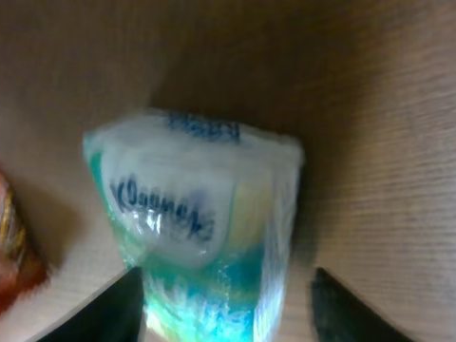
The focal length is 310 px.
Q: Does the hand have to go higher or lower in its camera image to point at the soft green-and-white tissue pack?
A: up
